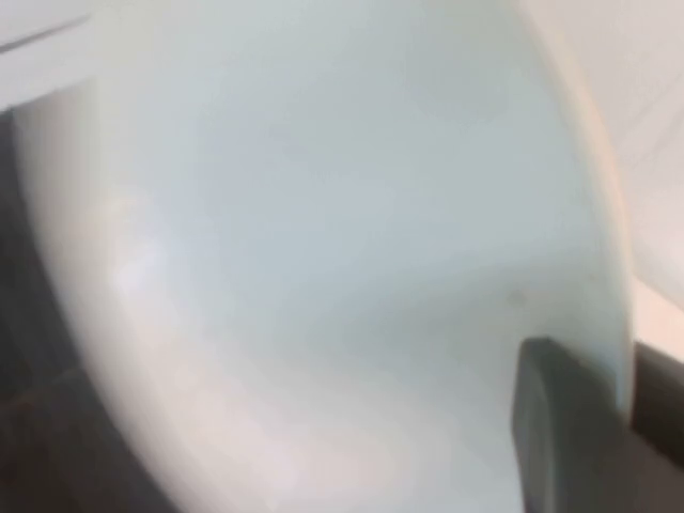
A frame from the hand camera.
Please verify whether the lens is less than 2.5 inches from the spot at [556, 424]. -> no
Next: the spot at [649, 462] or the spot at [75, 431], which is closer to the camera? -> spot at [649, 462]
Please compare the spot at [662, 379] and the spot at [618, 467] and say which is nearer to the camera. -> spot at [618, 467]
Distance from the spot at [556, 424] to the spot at [649, 462]? (Unit: inches) Digits only. -> 0.5
Distance from the spot at [633, 416] to the spot at [628, 481]? (Unit: inches) Digits only. -> 1.2
Is the spot at [628, 481] located more distant from the camera compared to the spot at [633, 416]? -> no
